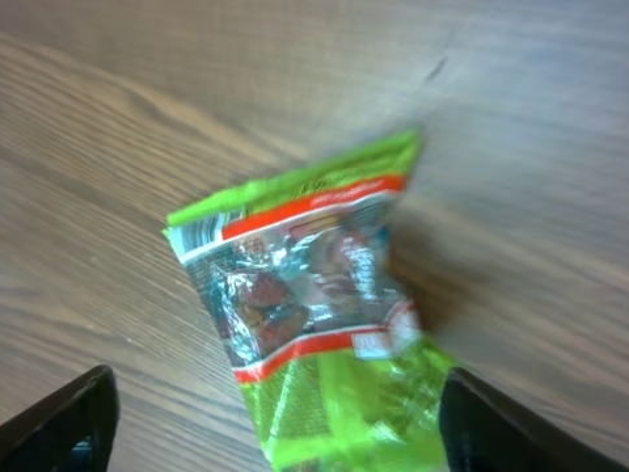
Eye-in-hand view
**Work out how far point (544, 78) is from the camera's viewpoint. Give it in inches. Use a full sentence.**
From the look of it, point (544, 78) is 7.6 in from the camera.

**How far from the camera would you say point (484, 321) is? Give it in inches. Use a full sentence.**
Point (484, 321) has a depth from the camera of 8.6 in.

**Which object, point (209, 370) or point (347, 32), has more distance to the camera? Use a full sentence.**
Of the two, point (209, 370) and point (347, 32), the farther is point (209, 370).

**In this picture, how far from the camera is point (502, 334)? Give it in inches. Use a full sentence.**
The camera sees point (502, 334) at a depth of 8.6 in.

